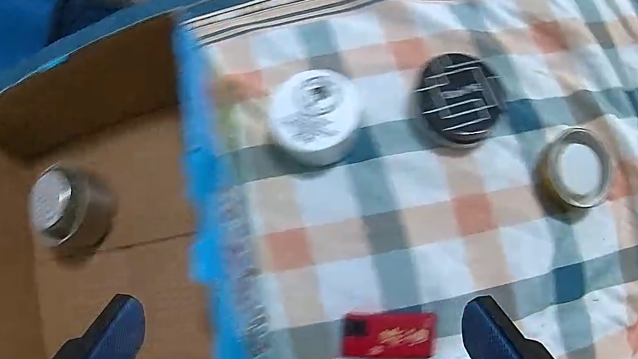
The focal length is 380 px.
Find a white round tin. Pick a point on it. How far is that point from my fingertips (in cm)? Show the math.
Where the fingertips would meet: at (304, 293), depth ~ 12.9 cm
White round tin: at (316, 126), depth ~ 28.0 cm
Forward = object depth - fingertip depth = 28.0 - 12.9 = 15.1 cm
Right of the fingertips ~ 1.0 cm
Down from the fingertips ~ -8.2 cm
Straight-line distance = sqrt(forward**2 + right**2 + down**2) = sqrt(15.1**2 + 1.0**2 + (-8.2)**2) = 17.2 cm
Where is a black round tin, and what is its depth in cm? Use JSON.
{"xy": [461, 106], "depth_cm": 27.5}
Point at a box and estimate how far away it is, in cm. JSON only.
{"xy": [106, 275], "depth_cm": 31.0}
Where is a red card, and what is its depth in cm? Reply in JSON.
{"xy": [388, 335], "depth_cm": 26.6}
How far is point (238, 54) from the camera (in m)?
0.338
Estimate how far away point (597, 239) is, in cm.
25.1
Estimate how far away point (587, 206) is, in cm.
24.5
